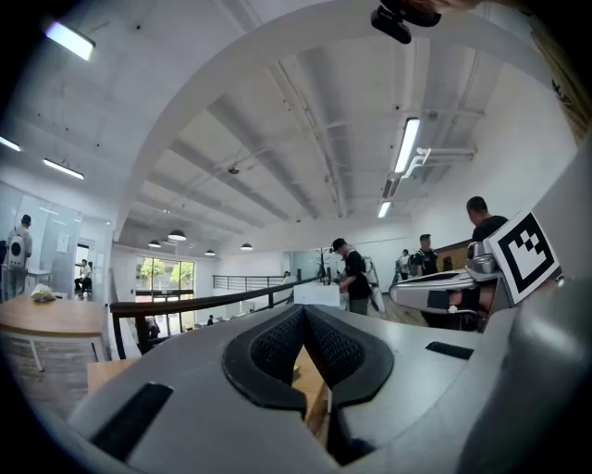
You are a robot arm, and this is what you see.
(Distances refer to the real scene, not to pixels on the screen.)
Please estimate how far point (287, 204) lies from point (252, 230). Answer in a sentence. A string stretched from point (287, 204) to point (252, 230) would measure 267 centimetres.
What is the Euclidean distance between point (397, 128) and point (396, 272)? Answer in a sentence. Taking depth into account, point (397, 128) and point (396, 272) are 455 centimetres apart.
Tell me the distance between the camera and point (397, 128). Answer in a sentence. Point (397, 128) lies at roughly 179 centimetres from the camera.
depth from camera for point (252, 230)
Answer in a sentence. Looking through the camera, point (252, 230) is about 683 centimetres away.
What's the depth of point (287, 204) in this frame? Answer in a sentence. Point (287, 204) appears at a camera distance of 516 centimetres.
